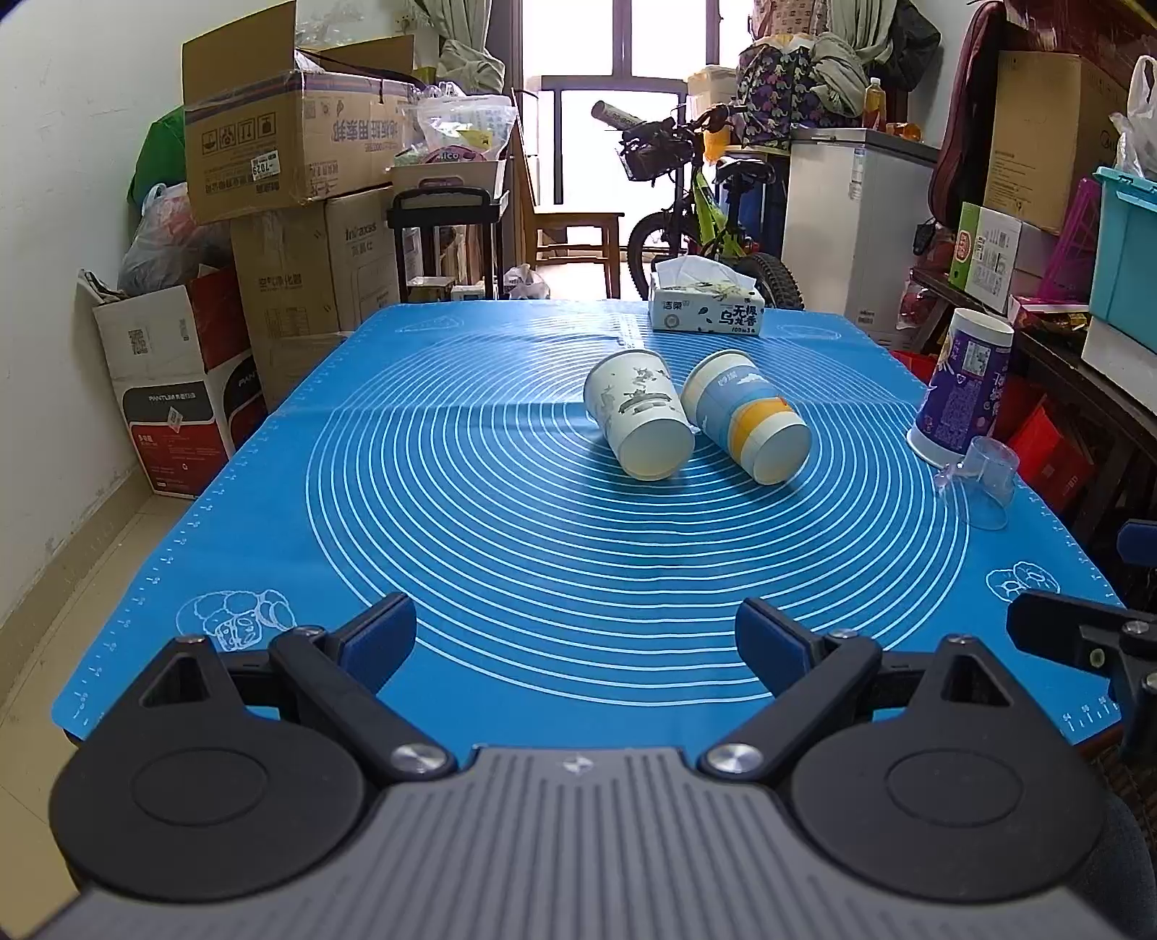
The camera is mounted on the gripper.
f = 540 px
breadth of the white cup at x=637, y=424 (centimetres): 5.5
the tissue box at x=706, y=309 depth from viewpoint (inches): 23.6
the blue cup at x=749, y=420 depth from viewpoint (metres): 0.341
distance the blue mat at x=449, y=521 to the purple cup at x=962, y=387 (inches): 15.5
